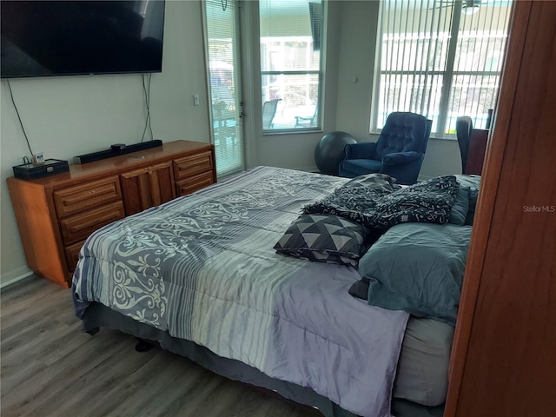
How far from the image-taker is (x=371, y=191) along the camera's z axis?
2166 millimetres

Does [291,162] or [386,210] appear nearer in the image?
[386,210]

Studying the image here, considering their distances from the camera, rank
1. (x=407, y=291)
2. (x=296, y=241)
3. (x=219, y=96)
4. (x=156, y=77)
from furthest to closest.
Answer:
(x=219, y=96) > (x=156, y=77) > (x=296, y=241) > (x=407, y=291)

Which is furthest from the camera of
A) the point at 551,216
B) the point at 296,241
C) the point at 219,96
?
the point at 219,96

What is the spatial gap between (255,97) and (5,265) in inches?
128

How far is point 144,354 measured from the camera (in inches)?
79.9

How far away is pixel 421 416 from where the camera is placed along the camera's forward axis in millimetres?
1295

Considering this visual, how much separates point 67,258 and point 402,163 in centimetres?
318

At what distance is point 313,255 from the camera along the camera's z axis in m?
1.64

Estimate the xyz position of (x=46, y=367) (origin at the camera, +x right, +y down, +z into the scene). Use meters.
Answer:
(-1.19, 0.82, 1.96)

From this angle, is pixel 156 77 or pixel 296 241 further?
pixel 156 77

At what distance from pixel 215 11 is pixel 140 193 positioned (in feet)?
7.75

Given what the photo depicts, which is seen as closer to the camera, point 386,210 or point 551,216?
point 551,216

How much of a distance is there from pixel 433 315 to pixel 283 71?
4.24m

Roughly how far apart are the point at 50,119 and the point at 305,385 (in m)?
2.69

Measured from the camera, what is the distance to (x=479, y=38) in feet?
13.9

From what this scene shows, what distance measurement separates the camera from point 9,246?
9.00 feet

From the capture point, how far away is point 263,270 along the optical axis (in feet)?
5.24

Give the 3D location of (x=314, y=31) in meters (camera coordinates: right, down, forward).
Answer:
(0.47, -2.27, 4.87)

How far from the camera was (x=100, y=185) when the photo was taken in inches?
109

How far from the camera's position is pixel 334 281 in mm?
1497

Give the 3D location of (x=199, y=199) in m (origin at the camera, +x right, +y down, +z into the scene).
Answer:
(-0.52, -0.06, 2.51)

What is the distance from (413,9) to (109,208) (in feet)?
13.3
